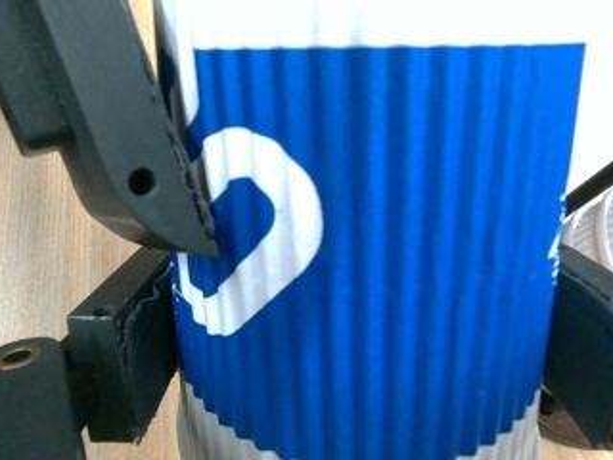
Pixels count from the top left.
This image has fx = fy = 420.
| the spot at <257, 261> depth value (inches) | 2.2 |
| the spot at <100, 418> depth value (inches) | 2.7 |
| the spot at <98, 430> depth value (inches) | 2.7 |
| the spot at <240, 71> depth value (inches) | 1.9 |
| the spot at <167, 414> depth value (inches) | 5.8 |
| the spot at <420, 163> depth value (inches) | 1.9 |
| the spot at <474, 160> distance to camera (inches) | 1.9 |
